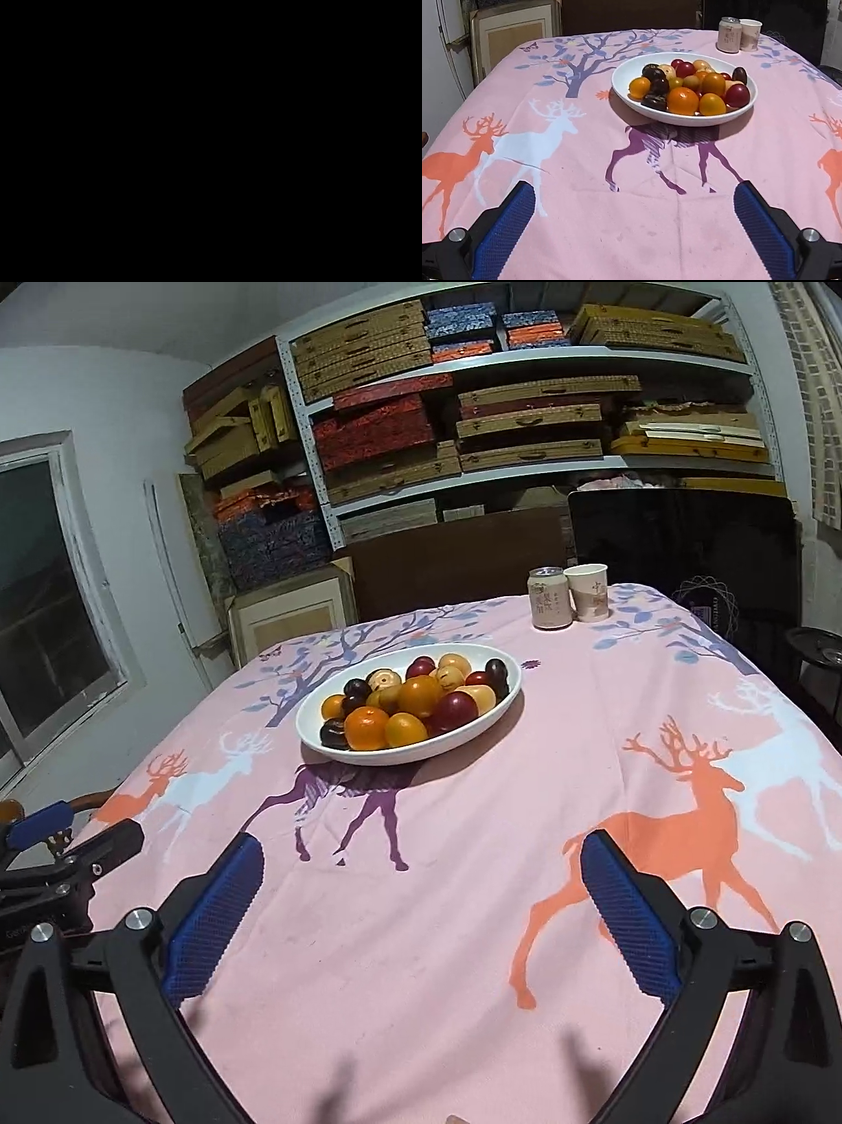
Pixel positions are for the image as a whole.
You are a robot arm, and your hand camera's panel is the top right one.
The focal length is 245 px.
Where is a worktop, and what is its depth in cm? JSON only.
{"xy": [637, 251], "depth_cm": 20.3}
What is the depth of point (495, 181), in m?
0.267
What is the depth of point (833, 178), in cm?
24.2
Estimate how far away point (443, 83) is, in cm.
115.2
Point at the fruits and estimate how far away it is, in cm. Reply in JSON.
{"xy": [686, 91], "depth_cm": 34.8}
